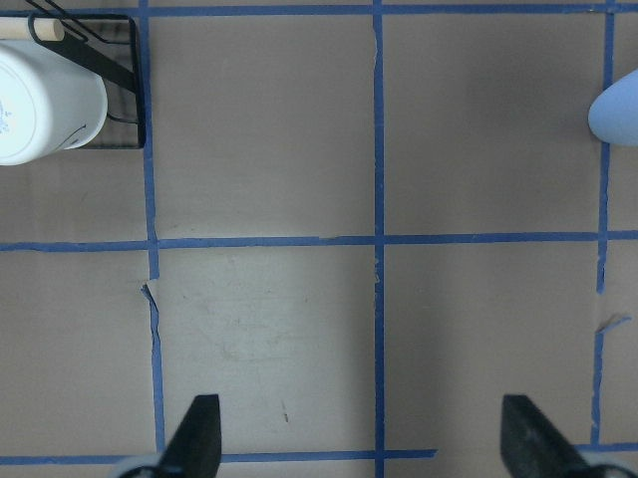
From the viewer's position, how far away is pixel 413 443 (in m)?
0.513

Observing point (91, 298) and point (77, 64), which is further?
point (91, 298)

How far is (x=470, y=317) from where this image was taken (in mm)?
502

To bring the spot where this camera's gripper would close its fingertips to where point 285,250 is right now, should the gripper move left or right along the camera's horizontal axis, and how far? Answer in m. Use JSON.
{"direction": "left", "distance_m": 0.052}

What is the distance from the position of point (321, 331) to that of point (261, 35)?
0.318m

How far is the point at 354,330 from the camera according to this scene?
502 millimetres

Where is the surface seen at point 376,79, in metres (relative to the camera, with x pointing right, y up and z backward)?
(0.055, 0.166, -0.480)

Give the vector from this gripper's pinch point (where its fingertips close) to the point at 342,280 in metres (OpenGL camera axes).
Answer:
(0.009, 0.013, -0.337)

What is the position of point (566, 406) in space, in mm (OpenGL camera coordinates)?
(271, -188, -512)

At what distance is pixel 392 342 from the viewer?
50.3cm

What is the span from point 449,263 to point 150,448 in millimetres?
387

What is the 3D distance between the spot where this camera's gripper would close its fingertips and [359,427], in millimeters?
383

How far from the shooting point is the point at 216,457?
142 millimetres

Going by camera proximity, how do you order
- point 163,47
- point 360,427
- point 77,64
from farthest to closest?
1. point 360,427
2. point 163,47
3. point 77,64

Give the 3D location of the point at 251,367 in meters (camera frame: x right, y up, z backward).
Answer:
(-0.078, -0.142, -0.504)

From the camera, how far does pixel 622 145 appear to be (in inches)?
19.22

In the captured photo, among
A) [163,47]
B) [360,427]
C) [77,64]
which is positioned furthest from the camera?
[360,427]

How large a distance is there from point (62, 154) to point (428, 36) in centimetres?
40.1

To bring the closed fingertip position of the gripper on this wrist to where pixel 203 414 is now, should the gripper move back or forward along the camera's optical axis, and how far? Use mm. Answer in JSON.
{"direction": "back", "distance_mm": 30}

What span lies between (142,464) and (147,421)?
0.050m

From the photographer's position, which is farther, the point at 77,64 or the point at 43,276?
the point at 43,276

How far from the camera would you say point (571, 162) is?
0.490 m

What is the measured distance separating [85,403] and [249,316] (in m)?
0.206

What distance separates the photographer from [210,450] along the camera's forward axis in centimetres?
13.4

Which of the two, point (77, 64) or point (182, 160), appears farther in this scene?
point (182, 160)

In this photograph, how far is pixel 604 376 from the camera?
0.510 m

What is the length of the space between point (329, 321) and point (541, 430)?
1.262 ft
